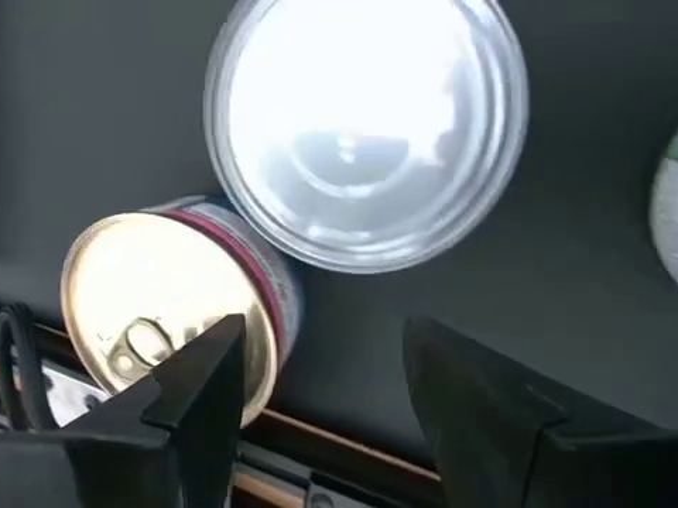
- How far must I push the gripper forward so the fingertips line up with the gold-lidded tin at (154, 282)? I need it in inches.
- 1.6 inches
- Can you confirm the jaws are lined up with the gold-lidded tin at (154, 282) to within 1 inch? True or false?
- false
